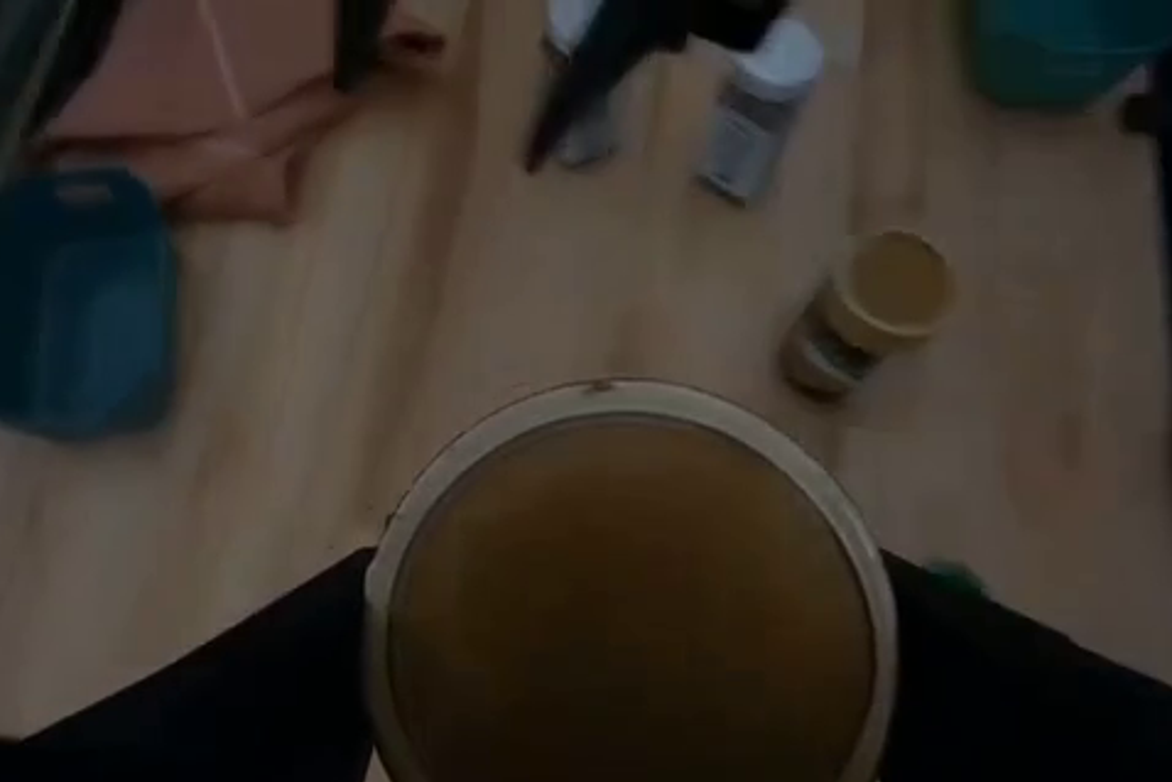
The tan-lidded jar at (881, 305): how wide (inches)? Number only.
1.8
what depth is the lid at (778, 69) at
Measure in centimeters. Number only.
41.0
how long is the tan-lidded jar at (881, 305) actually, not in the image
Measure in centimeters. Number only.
9.9
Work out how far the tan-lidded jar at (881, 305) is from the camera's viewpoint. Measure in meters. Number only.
0.369
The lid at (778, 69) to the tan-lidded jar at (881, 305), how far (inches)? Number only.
5.5
